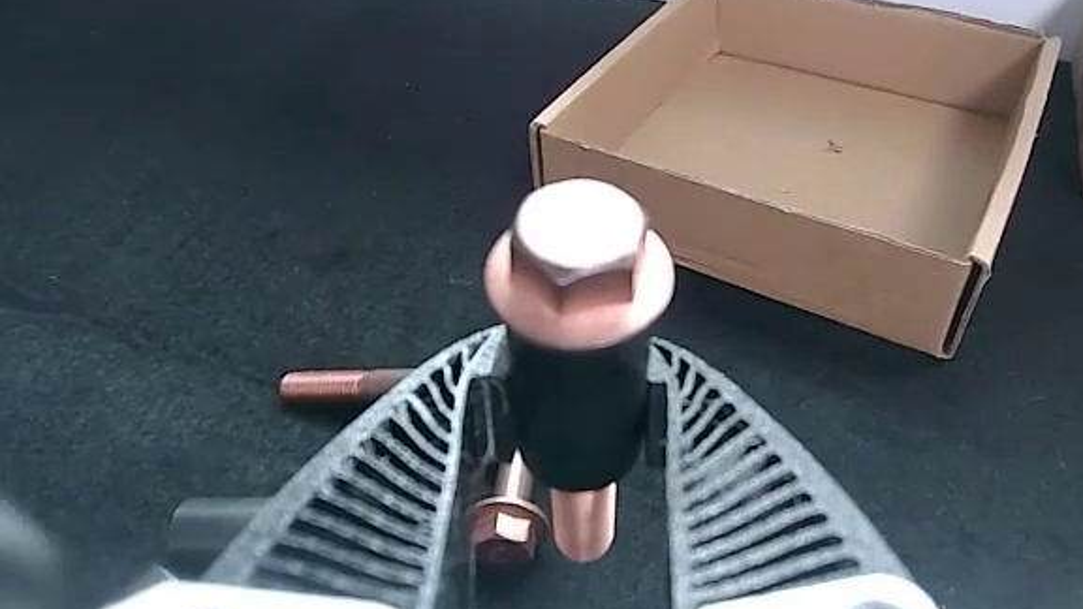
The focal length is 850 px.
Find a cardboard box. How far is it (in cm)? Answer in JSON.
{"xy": [790, 239], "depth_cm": 26.4}
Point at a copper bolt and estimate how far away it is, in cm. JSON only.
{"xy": [578, 271], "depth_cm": 10.0}
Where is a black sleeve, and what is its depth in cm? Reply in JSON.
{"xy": [580, 420], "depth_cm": 11.6}
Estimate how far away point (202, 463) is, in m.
0.246
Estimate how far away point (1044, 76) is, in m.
0.325
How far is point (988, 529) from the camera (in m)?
0.230
